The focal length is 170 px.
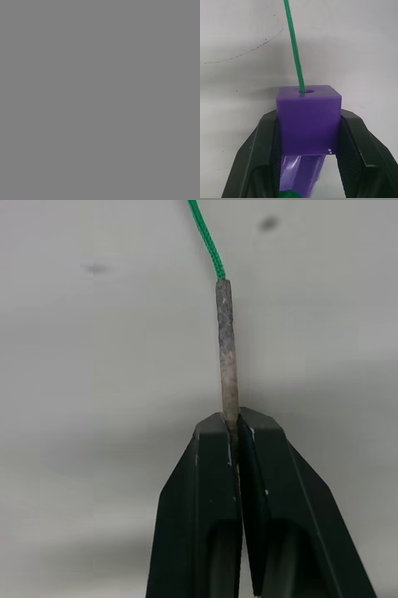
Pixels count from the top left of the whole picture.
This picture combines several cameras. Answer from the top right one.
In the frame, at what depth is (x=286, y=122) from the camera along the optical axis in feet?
0.257

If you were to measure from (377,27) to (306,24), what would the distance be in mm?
44

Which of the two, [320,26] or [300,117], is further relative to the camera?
[320,26]

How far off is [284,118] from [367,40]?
0.073 meters

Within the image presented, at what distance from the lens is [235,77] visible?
0.107 meters

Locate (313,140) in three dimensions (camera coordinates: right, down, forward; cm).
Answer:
(0.7, 2.0, 8.2)

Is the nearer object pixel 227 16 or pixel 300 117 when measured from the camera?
pixel 300 117

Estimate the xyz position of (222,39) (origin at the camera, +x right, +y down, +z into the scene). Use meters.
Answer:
(-0.047, -0.037, 0.101)

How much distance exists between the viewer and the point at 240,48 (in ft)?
0.338

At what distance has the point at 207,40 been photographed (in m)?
0.101

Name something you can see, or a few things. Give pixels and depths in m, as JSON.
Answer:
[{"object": "purple block", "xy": [308, 118], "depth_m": 0.078}]

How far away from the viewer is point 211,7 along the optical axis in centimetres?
9.6

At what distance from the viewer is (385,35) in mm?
106

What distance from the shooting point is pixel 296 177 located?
0.335 feet

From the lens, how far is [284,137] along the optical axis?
81 millimetres

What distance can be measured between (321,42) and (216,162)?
11.3 centimetres

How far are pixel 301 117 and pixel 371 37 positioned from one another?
2.76 inches
